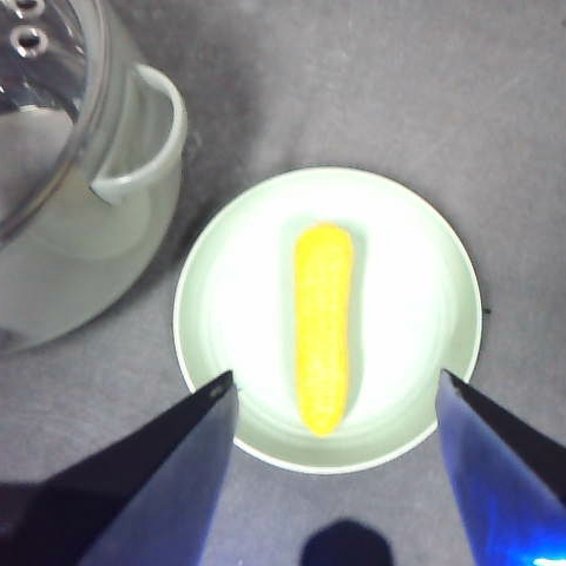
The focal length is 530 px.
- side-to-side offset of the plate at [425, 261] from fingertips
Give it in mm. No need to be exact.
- 61mm to the right
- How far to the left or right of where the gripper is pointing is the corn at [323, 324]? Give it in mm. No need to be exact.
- 9mm to the left
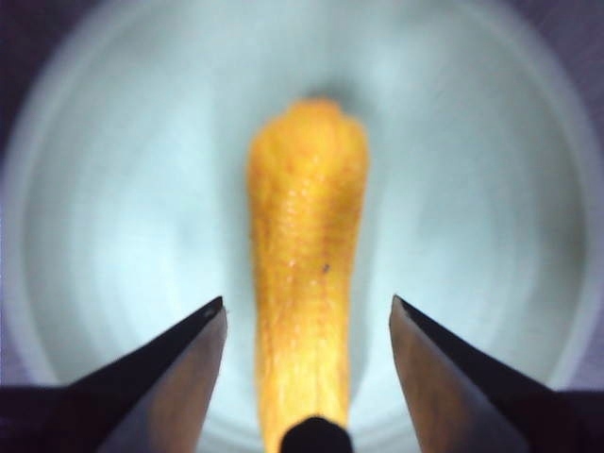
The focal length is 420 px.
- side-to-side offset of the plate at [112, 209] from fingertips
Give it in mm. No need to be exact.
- 74mm to the left
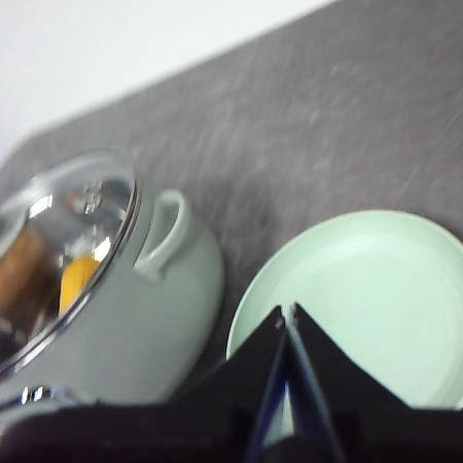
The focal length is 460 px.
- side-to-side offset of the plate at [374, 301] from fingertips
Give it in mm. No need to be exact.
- 66mm to the right
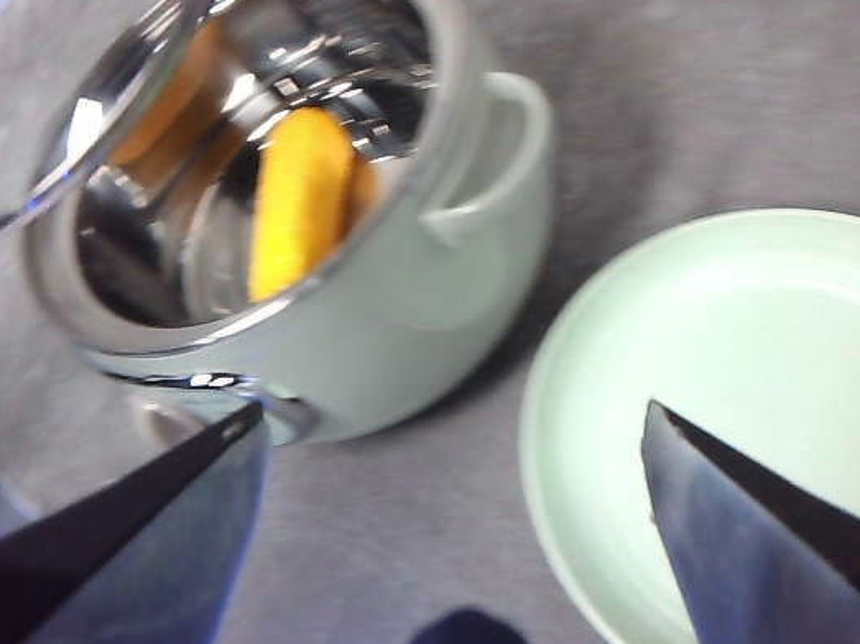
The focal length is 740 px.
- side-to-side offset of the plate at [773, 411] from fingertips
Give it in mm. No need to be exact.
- 132mm to the right
